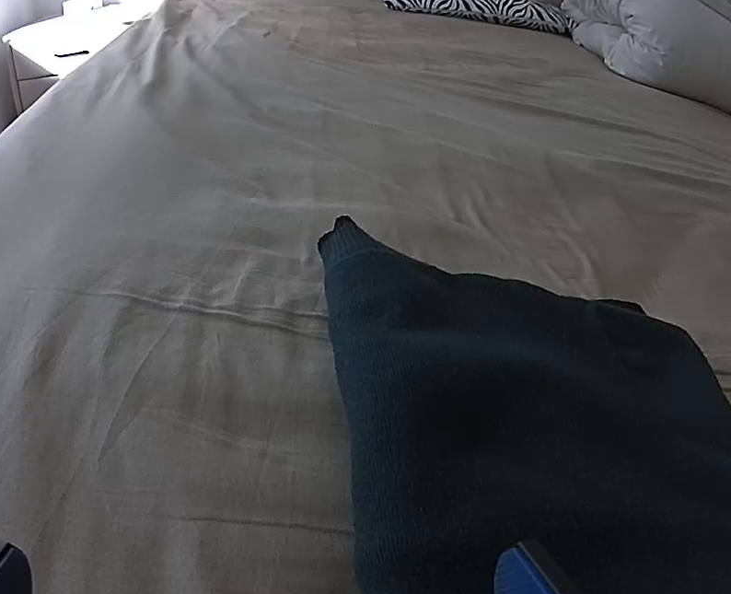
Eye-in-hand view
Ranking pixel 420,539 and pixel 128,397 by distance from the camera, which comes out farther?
pixel 128,397

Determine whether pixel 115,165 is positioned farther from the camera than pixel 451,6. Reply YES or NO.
NO

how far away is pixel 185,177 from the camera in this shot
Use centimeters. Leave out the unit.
45.5

